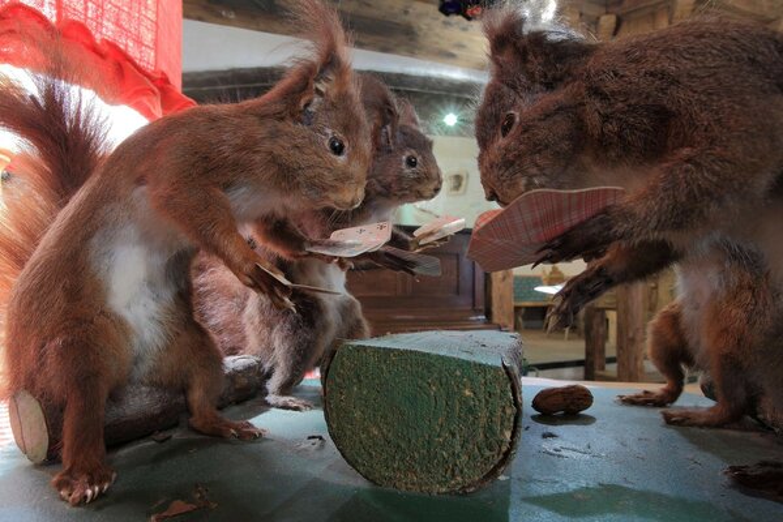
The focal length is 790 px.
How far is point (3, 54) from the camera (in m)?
0.324
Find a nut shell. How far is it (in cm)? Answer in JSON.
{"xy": [563, 399], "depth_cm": 38.4}
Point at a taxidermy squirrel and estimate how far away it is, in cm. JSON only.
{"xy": [321, 312], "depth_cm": 42.6}
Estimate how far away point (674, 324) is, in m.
0.386
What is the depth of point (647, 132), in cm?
28.6
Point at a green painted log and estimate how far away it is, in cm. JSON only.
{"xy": [427, 409], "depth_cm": 27.2}
